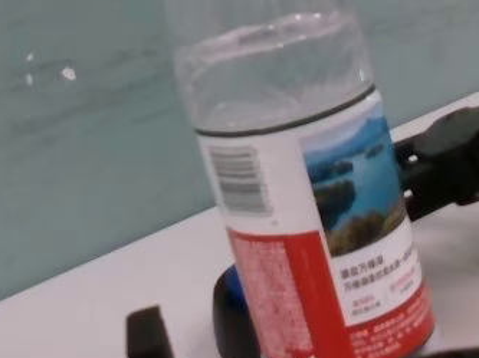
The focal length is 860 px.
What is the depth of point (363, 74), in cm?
28.3
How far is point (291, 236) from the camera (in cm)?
28.5
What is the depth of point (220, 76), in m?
0.281
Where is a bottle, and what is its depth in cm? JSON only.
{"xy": [281, 97], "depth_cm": 27.4}
